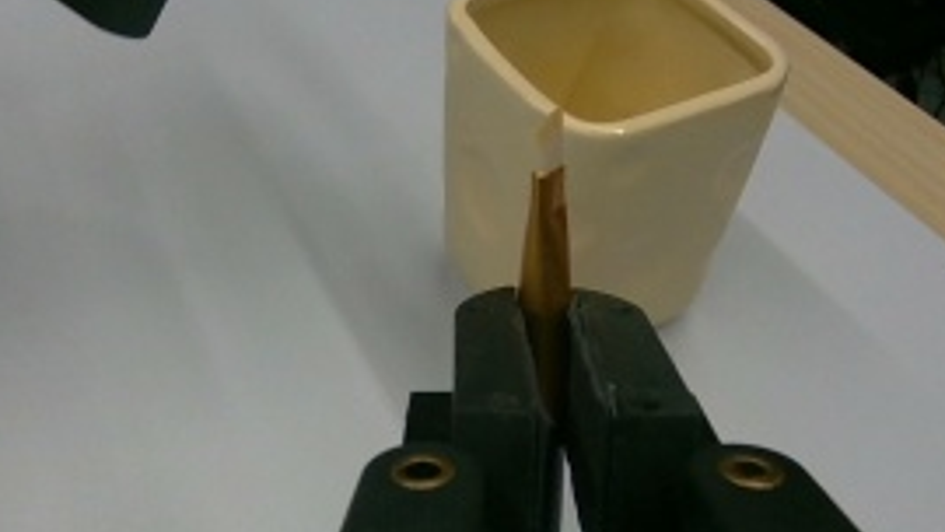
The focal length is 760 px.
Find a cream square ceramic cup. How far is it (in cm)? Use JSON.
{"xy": [596, 36], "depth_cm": 27.0}
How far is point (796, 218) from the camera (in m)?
0.338
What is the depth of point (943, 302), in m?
0.309
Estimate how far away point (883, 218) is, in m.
0.340
